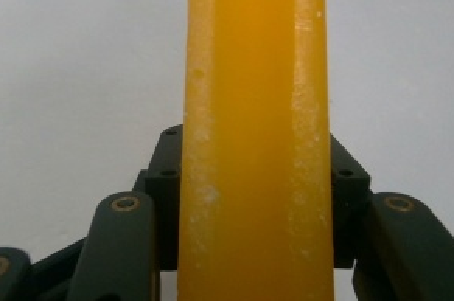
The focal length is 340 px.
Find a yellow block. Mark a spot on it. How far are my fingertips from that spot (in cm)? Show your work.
Where the fingertips would meet: pixel (235, 145), depth ≈ 10.8 cm
Yellow block: pixel (255, 230), depth ≈ 7.1 cm
Forward = object depth - fingertip depth = 7.1 - 10.8 = -3.7 cm
Right of the fingertips ≈ 0.3 cm
Down from the fingertips ≈ 1.9 cm
Distance = √(forward² + right² + down²) = √((-3.7)² + 0.3² + 1.9²) = 4.2 cm
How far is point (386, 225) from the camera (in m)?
0.070
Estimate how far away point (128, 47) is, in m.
0.170
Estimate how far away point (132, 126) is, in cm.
16.3
